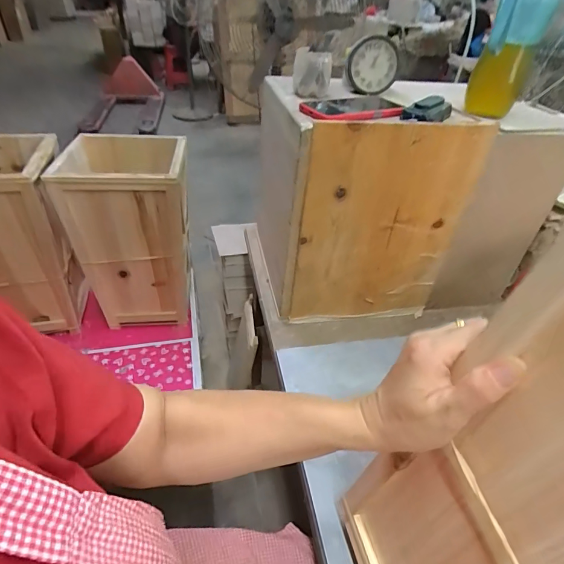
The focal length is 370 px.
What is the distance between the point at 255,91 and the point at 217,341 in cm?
91.2

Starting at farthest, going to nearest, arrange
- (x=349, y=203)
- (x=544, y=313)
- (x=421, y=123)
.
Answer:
1. (x=349, y=203)
2. (x=421, y=123)
3. (x=544, y=313)

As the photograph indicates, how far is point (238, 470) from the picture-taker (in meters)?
0.336

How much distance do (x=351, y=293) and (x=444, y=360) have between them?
1.402ft

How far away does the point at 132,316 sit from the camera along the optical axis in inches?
38.06

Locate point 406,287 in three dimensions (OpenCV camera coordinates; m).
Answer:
(0.242, 0.011, 0.717)

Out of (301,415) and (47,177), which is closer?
(301,415)

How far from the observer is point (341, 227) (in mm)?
598

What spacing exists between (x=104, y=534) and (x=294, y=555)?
1.214ft

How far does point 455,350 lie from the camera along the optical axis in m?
0.263

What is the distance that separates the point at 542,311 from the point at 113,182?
29.13 inches

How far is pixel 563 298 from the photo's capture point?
204 mm

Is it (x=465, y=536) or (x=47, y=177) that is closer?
(x=465, y=536)

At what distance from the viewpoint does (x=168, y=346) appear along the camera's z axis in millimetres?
964

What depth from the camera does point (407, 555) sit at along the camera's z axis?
1.109 feet

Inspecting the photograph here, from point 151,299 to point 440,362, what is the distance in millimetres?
821

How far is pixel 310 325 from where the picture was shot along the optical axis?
721 millimetres

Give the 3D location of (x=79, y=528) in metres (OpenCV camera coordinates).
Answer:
(-0.109, 0.133, 0.200)

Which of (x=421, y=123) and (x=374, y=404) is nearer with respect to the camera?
(x=374, y=404)

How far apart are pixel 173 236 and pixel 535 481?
76.4cm

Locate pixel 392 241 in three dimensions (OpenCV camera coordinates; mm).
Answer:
(187, -69, 630)

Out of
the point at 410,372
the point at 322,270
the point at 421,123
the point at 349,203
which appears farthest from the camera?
the point at 322,270

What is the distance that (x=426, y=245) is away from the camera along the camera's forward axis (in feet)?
2.148
